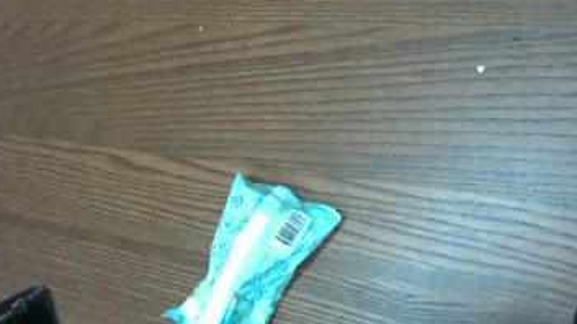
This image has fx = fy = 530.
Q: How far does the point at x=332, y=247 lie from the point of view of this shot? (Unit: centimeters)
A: approximately 38.7 cm
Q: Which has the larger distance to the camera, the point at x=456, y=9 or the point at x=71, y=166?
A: the point at x=71, y=166
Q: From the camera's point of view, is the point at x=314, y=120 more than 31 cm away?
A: yep
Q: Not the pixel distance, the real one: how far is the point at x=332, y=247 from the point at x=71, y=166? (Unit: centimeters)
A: approximately 25.8 cm
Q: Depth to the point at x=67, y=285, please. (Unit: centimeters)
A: approximately 46.8 cm
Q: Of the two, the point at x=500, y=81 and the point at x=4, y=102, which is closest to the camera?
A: the point at x=500, y=81
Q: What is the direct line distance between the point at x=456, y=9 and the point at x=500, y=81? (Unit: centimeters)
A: approximately 6.6 cm
